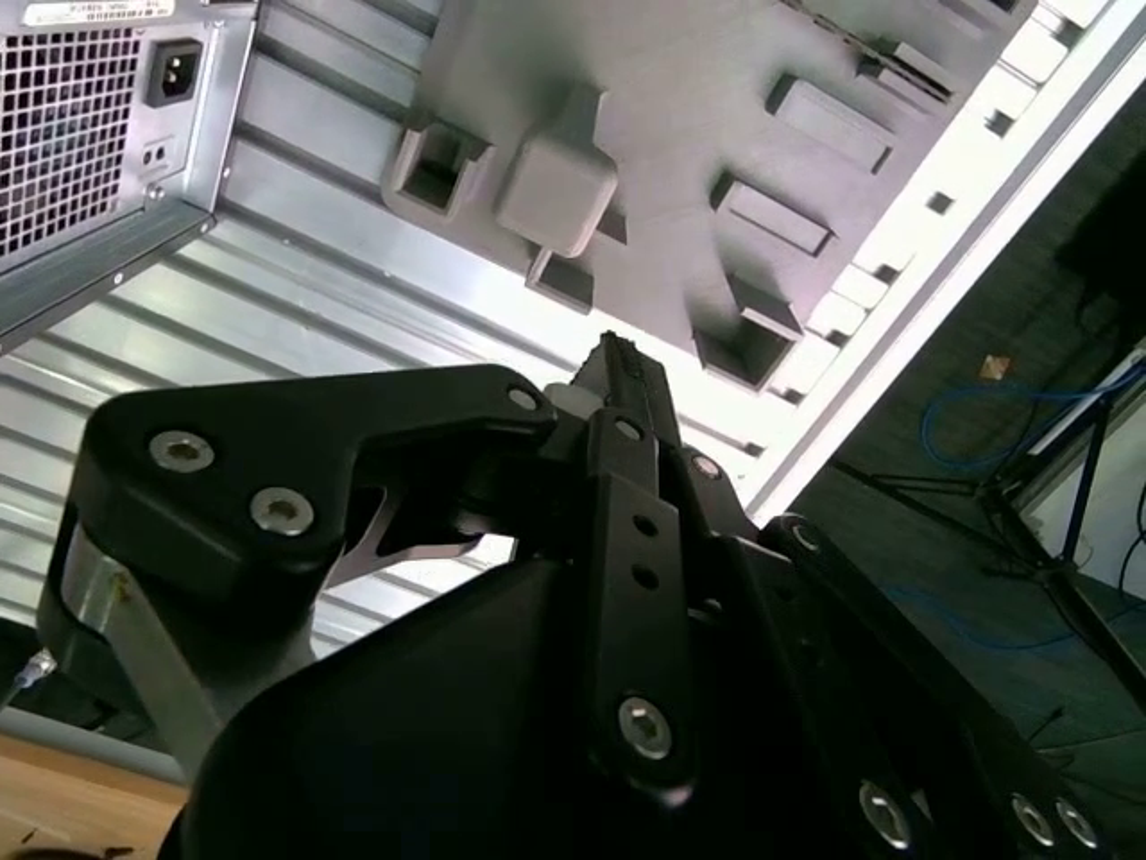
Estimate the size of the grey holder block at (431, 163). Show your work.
Actual size ≈ 3.4 cm
Edges: (400, 147), (474, 186)
Apparent size = sqrt((474 - 400)^2 + (186 - 147)^2) = 84 px
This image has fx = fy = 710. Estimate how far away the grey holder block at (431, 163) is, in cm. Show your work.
Depth = focal length * actual size / apparent size = 710 * 3.4 / 84 = 28.7 cm
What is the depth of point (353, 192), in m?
0.34
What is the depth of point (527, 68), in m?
0.31
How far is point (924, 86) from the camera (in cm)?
27.8
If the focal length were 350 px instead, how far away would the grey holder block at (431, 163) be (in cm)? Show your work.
Depth = focal length * actual size / apparent size = 350 * 3.4 / 84 = 14.2 cm
